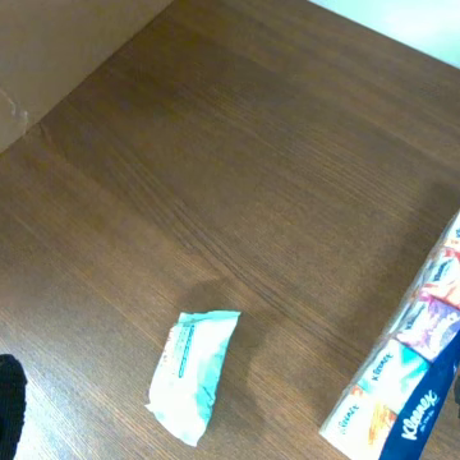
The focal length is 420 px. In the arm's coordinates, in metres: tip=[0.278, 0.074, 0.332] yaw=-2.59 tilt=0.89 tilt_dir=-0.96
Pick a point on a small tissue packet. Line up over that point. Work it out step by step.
Small tissue packet: at (191, 377)
Spot straight below the gripper: (276, 410)
Error right in the picture ~ -0.078 m
Error up in the picture ~ 0.027 m
Picture right, in the arm's axes = (cos(yaw), sin(yaw)) = (cos(-2.59), sin(-2.59)) = (-0.852, -0.524)
Picture up, in the arm's axes = (-sin(yaw), cos(yaw)) = (0.524, -0.852)
Move = error right * picture right + error up * picture up = -0.078 * (-0.852, -0.524) + 0.027 * (0.524, -0.852) = (0.081, 0.018) m
Goal = tip + move = (0.278, 0.074) + (0.081, 0.018) = (0.359, 0.092) m
Distance to move = sqrt(0.081**2 + 0.018**2) = 0.083 m
Lined up to begin with (within 0.02 m)? 0.083 >= 0.02, so no
